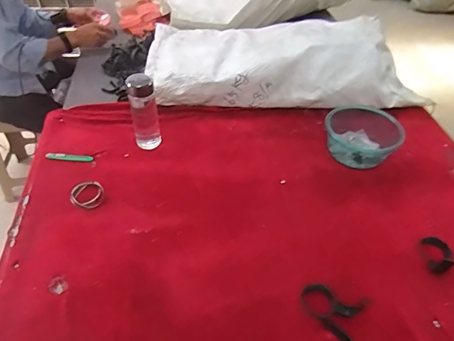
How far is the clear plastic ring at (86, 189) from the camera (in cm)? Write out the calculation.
Opposite edges: (69, 195), (104, 195)
Actual span across the line of sight ≈ 8.1 cm
Span in the image = 104 − 69 = 35 px
Focal length ≈ 350 px
Distance = focal length × actual span ÷ span in the image = 350 × 8.1 ÷ 35 = 81.0 cm
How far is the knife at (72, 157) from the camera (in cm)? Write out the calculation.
Opposite edges: (45, 156), (93, 159)
Actual span across the line of sight ≈ 12.6 cm
Span in the image = √((93 − 45)² + (159 − 156)²) = 48 px
Distance = focal length × actual span ÷ span in the image = 350 × 12.6 ÷ 48 = 91.9 cm
